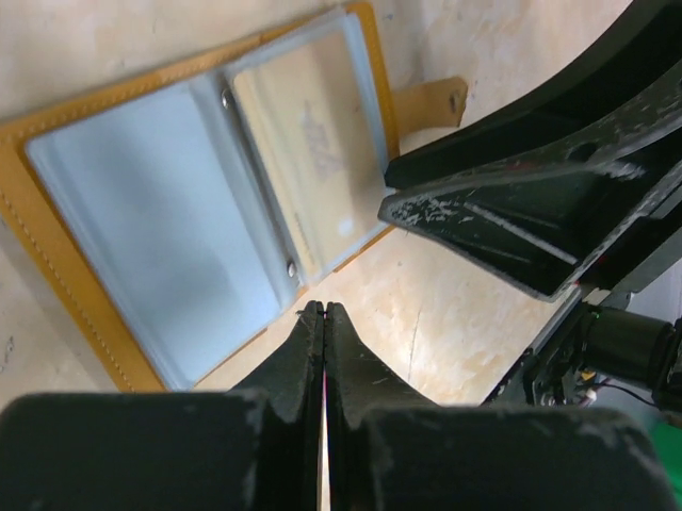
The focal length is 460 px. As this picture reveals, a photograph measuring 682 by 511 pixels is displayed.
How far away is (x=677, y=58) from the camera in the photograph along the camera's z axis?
15.7 centimetres

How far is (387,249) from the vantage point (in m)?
0.240

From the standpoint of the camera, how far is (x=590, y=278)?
0.185 meters

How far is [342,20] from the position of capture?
0.625 ft

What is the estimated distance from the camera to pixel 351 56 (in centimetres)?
19.7

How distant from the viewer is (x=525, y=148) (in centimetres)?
19.0

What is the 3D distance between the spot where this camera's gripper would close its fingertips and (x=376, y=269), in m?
0.092

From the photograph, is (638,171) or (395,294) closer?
(638,171)

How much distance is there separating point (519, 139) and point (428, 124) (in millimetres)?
47

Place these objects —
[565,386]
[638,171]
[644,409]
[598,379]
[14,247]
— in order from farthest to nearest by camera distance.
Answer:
[644,409]
[598,379]
[565,386]
[638,171]
[14,247]

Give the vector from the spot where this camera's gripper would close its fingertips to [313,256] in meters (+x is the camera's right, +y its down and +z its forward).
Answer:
(-0.007, -0.019, 0.050)

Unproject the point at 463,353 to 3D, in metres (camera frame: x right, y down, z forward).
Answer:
(0.082, 0.067, 0.314)

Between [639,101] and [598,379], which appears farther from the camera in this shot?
[598,379]

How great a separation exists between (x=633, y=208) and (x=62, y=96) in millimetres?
185

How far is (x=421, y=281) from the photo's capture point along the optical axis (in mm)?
265

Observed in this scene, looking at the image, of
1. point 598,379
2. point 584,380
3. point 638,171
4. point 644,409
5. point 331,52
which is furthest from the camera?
point 644,409

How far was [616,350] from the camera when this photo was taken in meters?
0.395

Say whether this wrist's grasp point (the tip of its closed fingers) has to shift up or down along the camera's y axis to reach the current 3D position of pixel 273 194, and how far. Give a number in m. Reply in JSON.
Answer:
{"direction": "up", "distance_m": 0.044}

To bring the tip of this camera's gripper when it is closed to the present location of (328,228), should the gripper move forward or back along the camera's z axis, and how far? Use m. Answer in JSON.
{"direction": "forward", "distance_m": 0.053}

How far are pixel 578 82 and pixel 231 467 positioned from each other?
186 mm

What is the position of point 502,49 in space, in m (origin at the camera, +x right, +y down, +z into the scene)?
(0.094, -0.121, 0.272)

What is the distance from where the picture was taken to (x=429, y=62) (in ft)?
0.763

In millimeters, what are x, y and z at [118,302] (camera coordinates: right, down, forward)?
(-72, 15, 146)

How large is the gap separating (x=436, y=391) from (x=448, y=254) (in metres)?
0.092

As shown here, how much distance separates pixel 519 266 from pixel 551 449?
0.175 metres

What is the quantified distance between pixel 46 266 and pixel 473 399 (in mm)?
293
